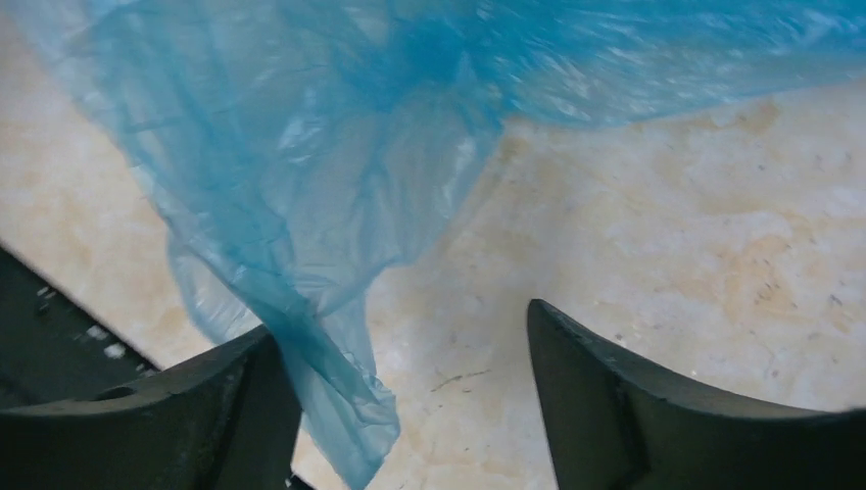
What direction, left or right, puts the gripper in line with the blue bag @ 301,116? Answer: left
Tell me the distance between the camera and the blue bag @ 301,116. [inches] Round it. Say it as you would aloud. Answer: ten inches
